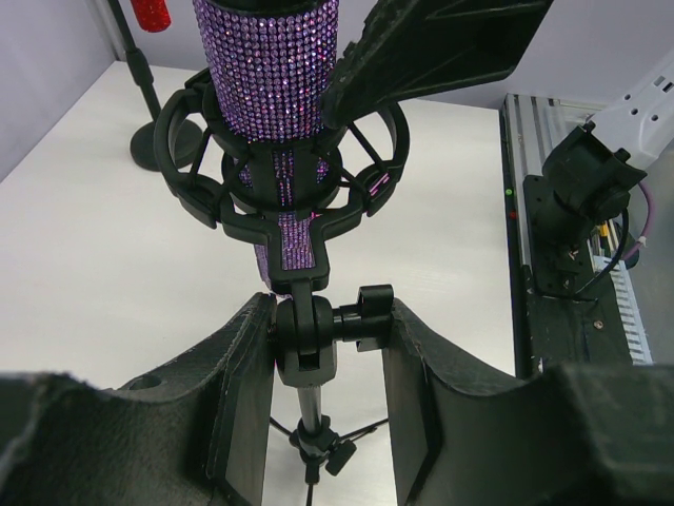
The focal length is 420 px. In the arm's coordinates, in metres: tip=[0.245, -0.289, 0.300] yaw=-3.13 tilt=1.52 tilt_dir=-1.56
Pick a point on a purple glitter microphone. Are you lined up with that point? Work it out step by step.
Purple glitter microphone: at (272, 52)
Where the gripper would land if lowered straight down: (328, 305)
Gap right in the picture ≈ -0.014 m
Gap up in the picture ≈ 0.037 m
Picture right, in the arm's axes = (cos(yaw), sin(yaw)) = (cos(-3.13), sin(-3.13)) = (-1.000, -0.012)
Picture up, in the arm's axes = (-sin(yaw), cos(yaw)) = (0.012, -1.000)
Move = gap right × picture right + gap up × picture up = -0.014 × (-1.000, -0.012) + 0.037 × (0.012, -1.000) = (0.014, -0.037) m
Target = tip + move = (0.245, -0.289) + (0.014, -0.037) = (0.259, -0.326) m
Length of the move = √(0.014² + (-0.037)²) = 0.040 m
Lined up (within 0.02 m)? 0.040 ≥ 0.02, so no
